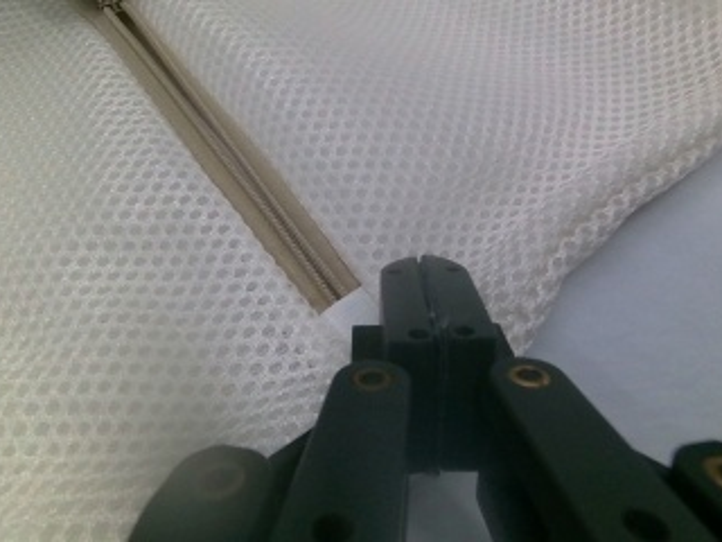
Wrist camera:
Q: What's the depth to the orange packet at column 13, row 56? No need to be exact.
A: I don't see an orange packet.
